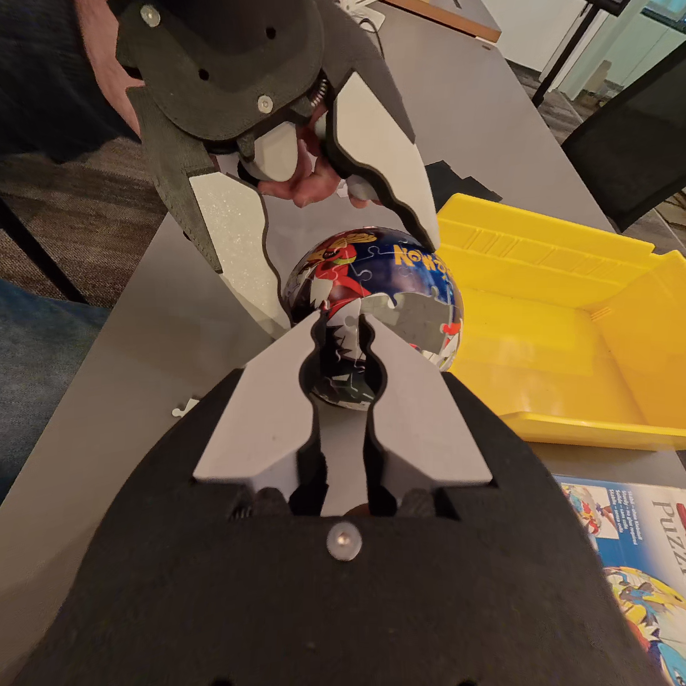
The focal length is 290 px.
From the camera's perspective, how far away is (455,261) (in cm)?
32.4

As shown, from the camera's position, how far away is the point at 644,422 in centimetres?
31.7

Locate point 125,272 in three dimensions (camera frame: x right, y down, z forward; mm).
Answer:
(-782, -253, 1033)

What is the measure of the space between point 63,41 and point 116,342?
17.7cm

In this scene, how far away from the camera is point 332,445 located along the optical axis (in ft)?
0.757

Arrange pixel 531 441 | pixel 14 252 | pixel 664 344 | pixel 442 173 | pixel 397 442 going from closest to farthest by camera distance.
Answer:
pixel 397 442, pixel 531 441, pixel 664 344, pixel 442 173, pixel 14 252

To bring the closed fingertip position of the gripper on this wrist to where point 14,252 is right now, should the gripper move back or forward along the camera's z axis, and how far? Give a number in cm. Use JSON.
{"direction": "forward", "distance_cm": 80.8}

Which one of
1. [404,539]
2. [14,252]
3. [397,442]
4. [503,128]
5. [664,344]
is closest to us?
[404,539]

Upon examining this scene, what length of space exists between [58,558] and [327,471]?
16.2 centimetres

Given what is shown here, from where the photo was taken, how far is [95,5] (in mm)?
128

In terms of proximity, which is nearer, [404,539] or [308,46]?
[404,539]

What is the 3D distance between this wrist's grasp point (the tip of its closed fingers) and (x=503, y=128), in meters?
0.846

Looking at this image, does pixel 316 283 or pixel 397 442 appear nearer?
pixel 397 442

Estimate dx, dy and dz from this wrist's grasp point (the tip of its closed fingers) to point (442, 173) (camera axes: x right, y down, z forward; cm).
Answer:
(17.8, -29.0, 36.5)

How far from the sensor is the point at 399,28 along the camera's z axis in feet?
3.045

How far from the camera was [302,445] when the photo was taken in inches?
2.75

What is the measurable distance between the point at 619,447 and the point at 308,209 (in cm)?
43.2

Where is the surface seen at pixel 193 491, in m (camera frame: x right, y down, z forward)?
(-0.031, 0.031, 0.060)

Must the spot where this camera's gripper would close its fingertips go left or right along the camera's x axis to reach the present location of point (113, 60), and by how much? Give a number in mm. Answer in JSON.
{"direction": "left", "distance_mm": 108}

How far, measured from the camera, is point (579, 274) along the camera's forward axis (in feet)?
1.136

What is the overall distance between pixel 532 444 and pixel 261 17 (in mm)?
342

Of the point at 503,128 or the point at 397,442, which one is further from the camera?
the point at 503,128

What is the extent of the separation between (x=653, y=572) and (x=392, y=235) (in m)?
0.272

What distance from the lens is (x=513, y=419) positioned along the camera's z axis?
0.168m

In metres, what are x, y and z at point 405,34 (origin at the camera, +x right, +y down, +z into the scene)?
(0.198, -0.980, 0.913)

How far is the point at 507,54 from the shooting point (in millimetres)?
3558

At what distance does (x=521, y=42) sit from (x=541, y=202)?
15.615 feet
